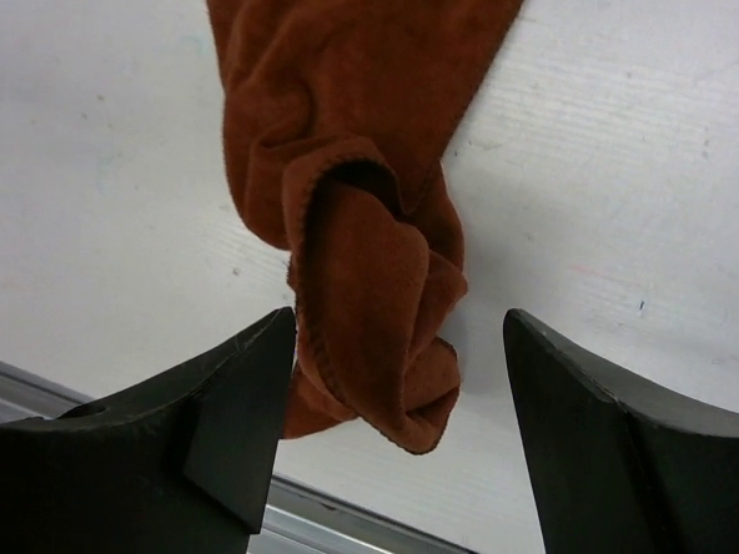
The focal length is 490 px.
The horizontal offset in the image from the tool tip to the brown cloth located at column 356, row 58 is 20 millimeters to the left.
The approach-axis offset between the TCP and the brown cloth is 133 millimeters.
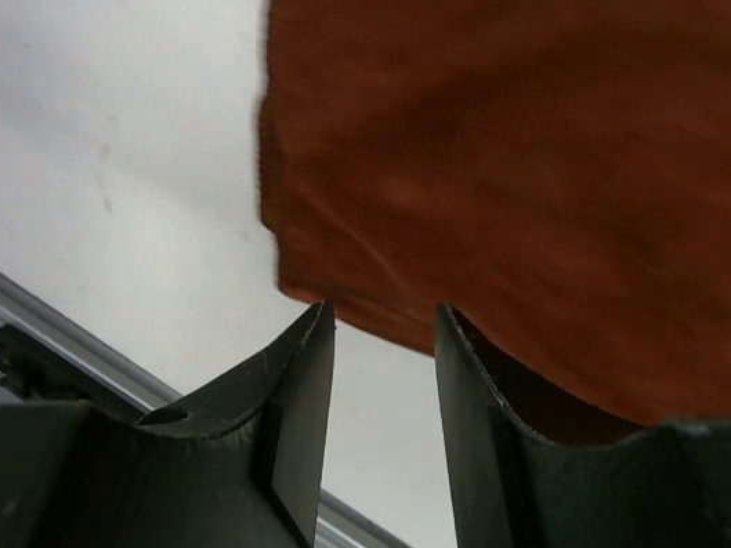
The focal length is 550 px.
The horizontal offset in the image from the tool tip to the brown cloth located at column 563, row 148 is 58 millimeters to the right.
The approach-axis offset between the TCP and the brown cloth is 55 millimeters.
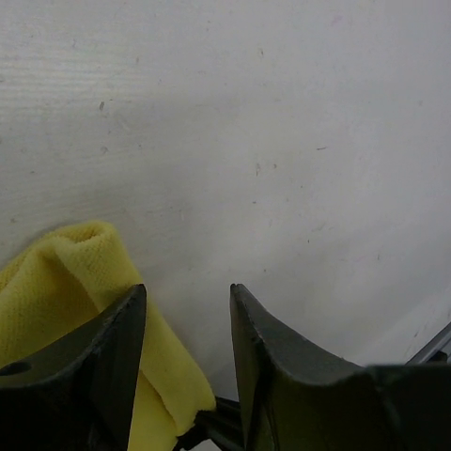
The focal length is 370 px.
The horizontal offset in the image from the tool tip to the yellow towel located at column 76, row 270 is 45 millimeters to the left.
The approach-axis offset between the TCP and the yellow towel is 5 millimeters.
